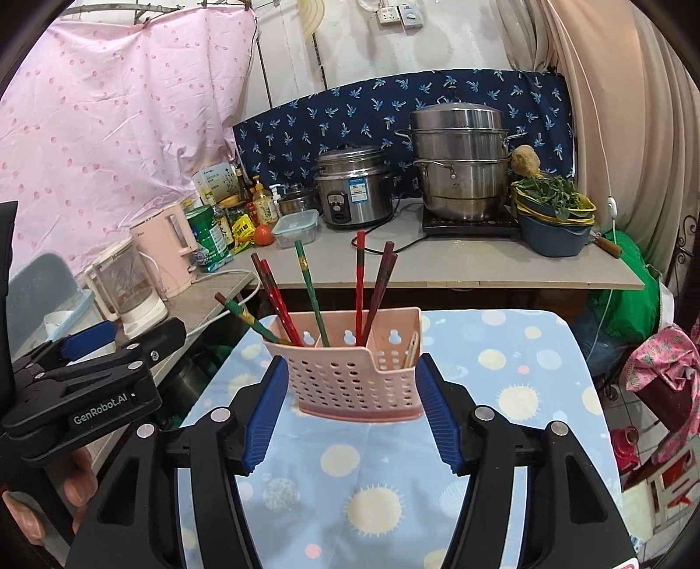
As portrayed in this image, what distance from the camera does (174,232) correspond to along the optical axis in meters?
0.648

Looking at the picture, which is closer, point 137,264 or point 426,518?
point 426,518

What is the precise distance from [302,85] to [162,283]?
1018 millimetres

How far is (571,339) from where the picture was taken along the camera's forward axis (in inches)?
14.61

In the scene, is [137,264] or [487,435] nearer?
[487,435]

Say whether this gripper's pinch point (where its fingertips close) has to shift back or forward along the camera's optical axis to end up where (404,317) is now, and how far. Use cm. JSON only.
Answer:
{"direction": "forward", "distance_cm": 19.1}

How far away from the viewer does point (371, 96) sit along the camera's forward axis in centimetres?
83.4

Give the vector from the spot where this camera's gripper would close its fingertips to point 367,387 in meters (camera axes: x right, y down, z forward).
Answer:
(0.017, 0.074, 0.181)

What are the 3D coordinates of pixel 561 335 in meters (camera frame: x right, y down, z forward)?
(0.387, 0.077, 0.387)

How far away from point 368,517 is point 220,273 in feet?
2.329

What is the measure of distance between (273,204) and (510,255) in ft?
2.926

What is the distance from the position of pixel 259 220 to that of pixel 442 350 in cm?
89.5

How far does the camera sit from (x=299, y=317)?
0.354 metres

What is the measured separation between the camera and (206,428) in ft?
0.222

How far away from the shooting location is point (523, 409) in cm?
29.9

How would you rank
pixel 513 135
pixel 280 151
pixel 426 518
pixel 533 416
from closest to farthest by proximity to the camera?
1. pixel 426 518
2. pixel 533 416
3. pixel 513 135
4. pixel 280 151

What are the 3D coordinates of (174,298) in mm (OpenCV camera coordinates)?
(-514, 13, 664)

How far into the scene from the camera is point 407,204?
1.065m

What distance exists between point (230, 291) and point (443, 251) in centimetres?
54.6

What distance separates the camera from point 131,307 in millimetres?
533

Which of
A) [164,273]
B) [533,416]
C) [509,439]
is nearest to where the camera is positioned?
[509,439]

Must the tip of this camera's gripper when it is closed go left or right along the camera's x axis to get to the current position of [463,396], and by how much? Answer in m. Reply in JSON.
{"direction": "right", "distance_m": 0.038}

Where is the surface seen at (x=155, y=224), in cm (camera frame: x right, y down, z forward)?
(-53.9, -19.1, 58.5)

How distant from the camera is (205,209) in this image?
752mm

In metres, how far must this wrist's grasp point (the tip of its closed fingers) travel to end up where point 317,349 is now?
0.163

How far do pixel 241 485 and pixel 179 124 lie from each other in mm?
1175

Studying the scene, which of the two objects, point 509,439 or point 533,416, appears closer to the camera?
point 509,439
